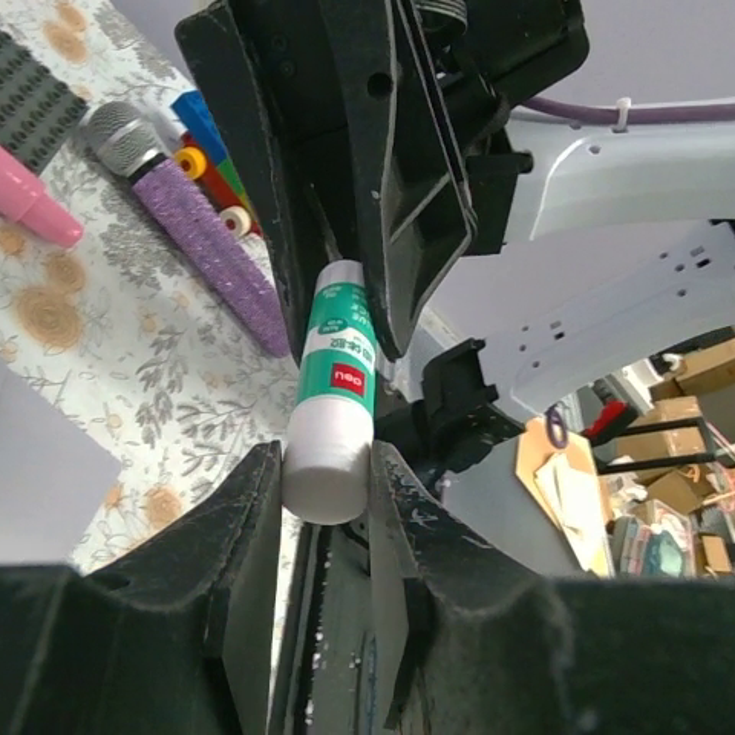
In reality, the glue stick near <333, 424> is 17 millimetres wide.
